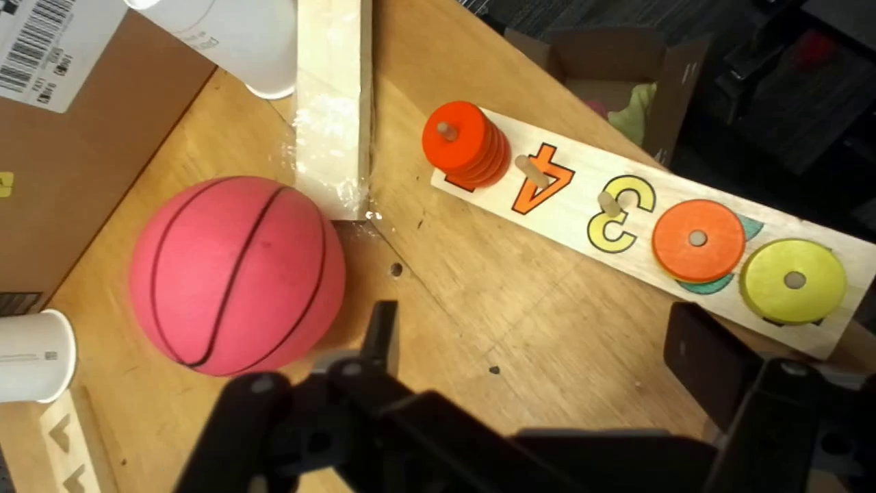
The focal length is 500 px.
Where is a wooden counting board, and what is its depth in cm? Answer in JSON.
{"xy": [777, 272], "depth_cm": 21.5}
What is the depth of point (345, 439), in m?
0.114
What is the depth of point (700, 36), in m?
0.951
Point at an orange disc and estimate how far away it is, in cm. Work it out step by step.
Location: (698, 240)
Edge pixels: (698, 199), (698, 283)
Apparent size = 283 - 199 = 84 px
Real size ≈ 3.7 cm
Depth = focal length · real size / apparent size = 500 · 3.7 / 84 = 22.0 cm
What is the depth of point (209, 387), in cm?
38.7
